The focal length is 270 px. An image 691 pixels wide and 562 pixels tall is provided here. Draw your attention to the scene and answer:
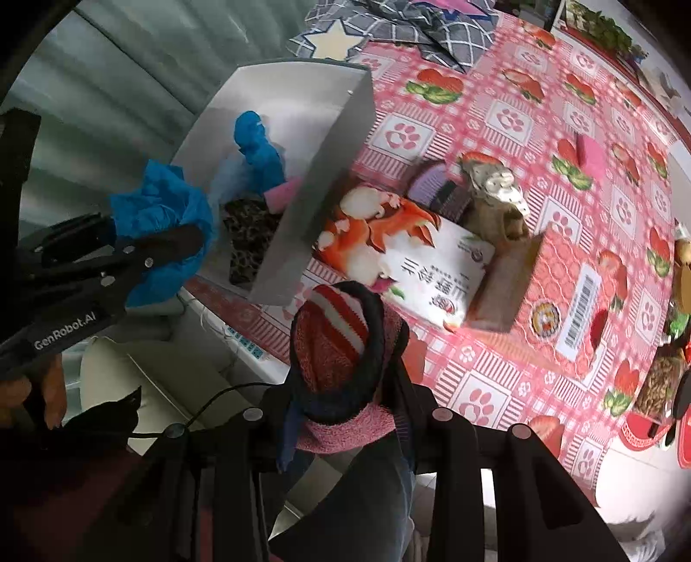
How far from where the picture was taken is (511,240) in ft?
0.699

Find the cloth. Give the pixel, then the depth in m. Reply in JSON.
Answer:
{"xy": [160, 203], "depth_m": 0.123}

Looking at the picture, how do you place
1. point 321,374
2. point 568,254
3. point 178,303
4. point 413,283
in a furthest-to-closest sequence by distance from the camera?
point 178,303 → point 413,283 → point 568,254 → point 321,374

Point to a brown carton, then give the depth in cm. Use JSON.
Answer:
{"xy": [510, 277], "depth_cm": 16.5}

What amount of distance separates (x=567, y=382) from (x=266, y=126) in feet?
1.830

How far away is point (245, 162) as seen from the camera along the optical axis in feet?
0.961

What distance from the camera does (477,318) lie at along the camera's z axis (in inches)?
7.85

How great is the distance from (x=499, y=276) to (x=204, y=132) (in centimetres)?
38.8

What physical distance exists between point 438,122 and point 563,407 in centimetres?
41.9

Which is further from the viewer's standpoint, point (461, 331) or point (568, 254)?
point (461, 331)

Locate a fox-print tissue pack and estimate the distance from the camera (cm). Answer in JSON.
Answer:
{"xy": [402, 251], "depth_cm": 22.8}

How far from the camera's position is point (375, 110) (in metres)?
0.289

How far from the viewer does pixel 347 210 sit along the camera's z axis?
24.0cm

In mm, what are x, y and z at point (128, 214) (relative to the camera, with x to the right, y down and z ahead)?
(-125, -46, 109)

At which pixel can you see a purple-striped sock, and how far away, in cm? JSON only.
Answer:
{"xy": [436, 186], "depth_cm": 24.8}

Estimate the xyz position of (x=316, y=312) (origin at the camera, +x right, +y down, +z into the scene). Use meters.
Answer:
(-0.013, 0.007, 0.107)

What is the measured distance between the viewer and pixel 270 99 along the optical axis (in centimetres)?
32.8

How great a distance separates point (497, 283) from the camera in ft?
0.621

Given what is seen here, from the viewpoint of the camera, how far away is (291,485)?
0.333m

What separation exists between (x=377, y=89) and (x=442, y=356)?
0.385 meters

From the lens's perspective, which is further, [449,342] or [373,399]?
[449,342]
